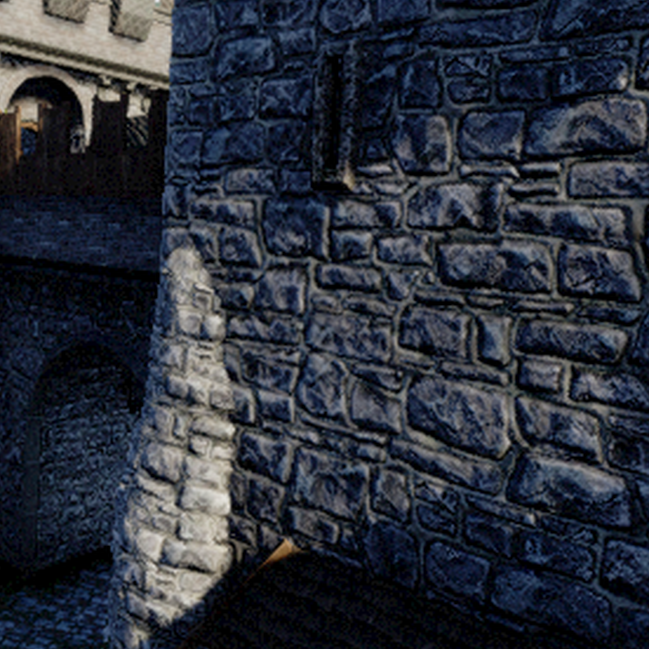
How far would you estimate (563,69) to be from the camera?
8.19m

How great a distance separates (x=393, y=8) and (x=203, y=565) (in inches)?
315

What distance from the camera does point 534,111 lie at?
27.5 ft

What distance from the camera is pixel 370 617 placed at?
31.3 feet

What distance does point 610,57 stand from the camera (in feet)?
26.1

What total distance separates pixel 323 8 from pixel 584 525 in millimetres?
6757

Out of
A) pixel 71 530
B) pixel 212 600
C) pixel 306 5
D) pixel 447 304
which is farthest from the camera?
pixel 71 530

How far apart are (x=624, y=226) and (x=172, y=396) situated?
21.1ft

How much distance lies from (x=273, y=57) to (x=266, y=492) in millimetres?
6018

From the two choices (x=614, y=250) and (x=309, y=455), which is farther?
(x=309, y=455)

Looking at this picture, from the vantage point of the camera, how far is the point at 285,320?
1034cm

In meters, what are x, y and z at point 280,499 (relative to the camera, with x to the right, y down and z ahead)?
(-0.68, 2.34, 10.59)

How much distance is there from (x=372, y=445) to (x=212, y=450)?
2.52 meters

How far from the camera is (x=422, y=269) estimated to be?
30.2ft

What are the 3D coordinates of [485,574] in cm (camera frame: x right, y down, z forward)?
(167, 272, 911)

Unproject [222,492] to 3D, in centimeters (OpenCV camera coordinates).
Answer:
(-156, 239, 1107)

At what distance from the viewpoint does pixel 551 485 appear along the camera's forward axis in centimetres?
864

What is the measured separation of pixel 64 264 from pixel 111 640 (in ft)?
28.8

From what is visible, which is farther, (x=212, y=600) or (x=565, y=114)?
(x=212, y=600)

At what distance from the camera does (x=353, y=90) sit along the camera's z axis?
9.39 metres

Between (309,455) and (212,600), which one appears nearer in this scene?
(309,455)

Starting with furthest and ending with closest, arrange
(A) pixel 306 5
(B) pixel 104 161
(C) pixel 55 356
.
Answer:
(C) pixel 55 356
(B) pixel 104 161
(A) pixel 306 5

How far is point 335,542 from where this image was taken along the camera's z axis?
10.2 meters
